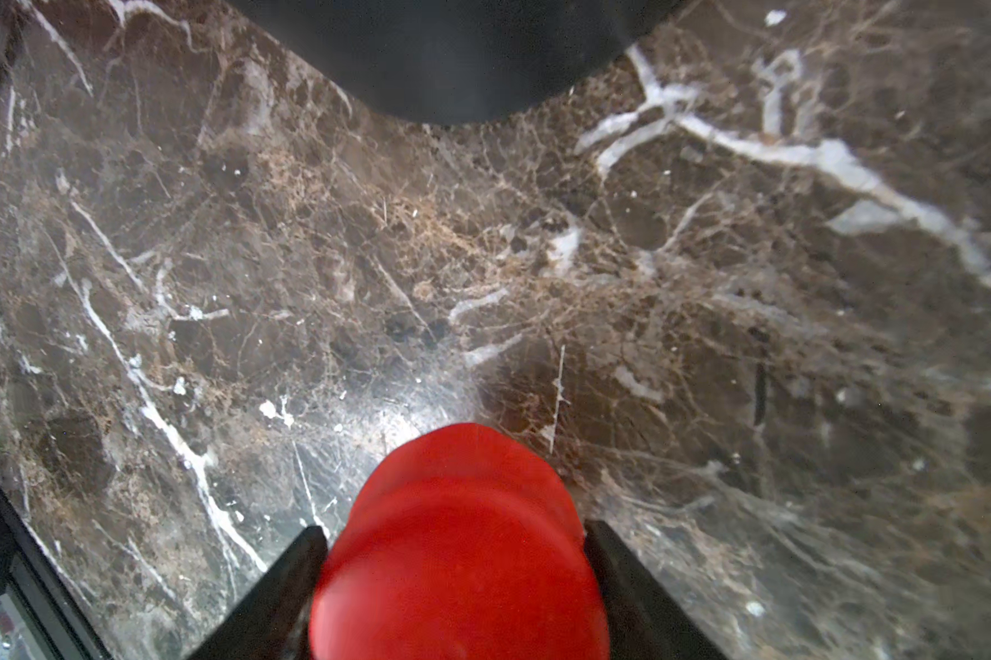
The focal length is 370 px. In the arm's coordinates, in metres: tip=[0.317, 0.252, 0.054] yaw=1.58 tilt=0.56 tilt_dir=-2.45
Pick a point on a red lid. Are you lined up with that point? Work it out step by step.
Red lid: pixel (461, 577)
Where the gripper would land: (457, 543)
Offset right in the image ≈ 0.011 m
Offset up in the image ≈ 0.010 m (as if seen from straight overhead; perspective puts the point's pixel below the landing spot)
Image right, in the arm's axes = (cos(yaw), sin(yaw)) = (cos(1.58), sin(1.58)) = (-0.009, 1.000)
Image up, in the arm's axes = (-sin(yaw), cos(yaw)) = (-1.000, -0.009)
Move = offset right × image right + offset up × image up = 0.011 × (-0.009, 1.000) + 0.010 × (-1.000, -0.009) = (-0.010, 0.011) m
Goal = tip + move = (0.317, 0.252) + (-0.010, 0.011) = (0.307, 0.263) m
Length of the move = √((-0.010)² + 0.011²) = 0.015 m
Lined up (within 0.02 m)? 0.015 < 0.02, so yes
